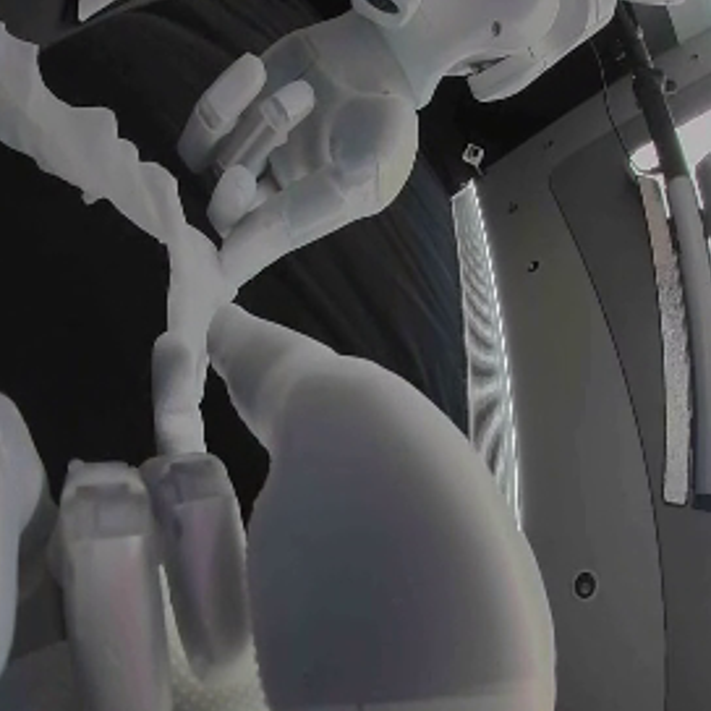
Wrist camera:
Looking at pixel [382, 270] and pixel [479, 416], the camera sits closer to pixel [382, 270].
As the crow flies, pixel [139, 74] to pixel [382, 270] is 935 millimetres.
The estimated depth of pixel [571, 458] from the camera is 1308 millimetres.
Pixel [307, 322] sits 897 millimetres from the camera.
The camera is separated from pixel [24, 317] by 378 millimetres.
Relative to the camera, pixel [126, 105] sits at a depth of 637 millimetres.
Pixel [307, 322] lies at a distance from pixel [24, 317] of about 639 millimetres.
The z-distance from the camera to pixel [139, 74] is 692 millimetres.
